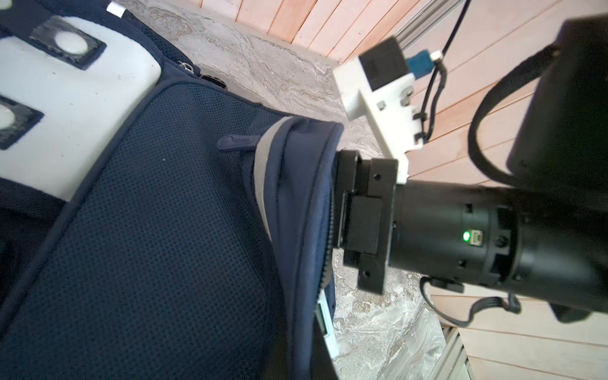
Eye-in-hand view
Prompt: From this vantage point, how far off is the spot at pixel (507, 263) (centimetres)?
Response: I'd estimate 10.1 cm.

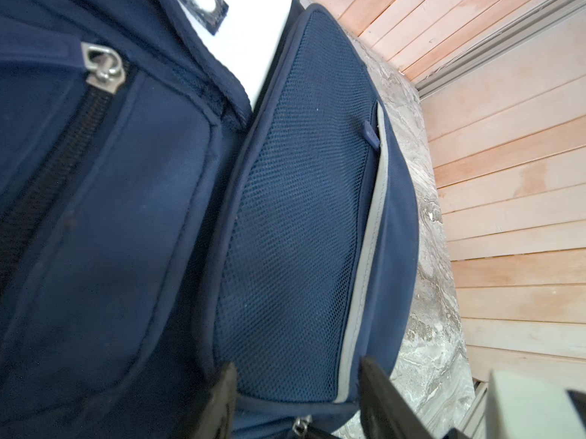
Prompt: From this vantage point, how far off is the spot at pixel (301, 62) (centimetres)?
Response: I'd estimate 16.3 cm.

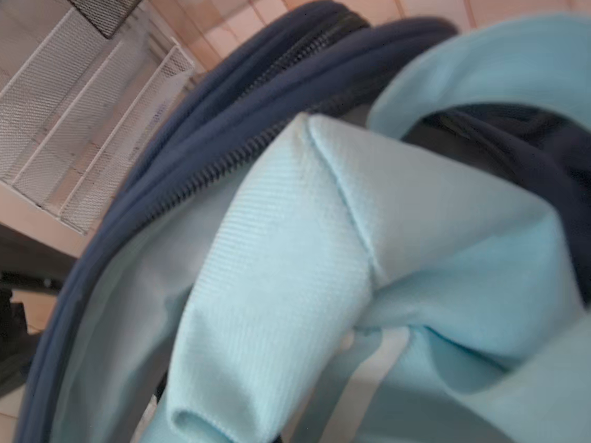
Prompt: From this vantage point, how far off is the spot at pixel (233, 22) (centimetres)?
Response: I'd estimate 54.0 cm.

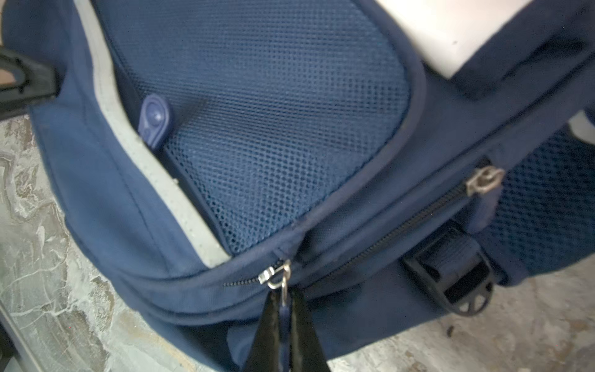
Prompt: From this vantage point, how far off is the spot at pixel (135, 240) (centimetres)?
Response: I'd estimate 9.1 cm.

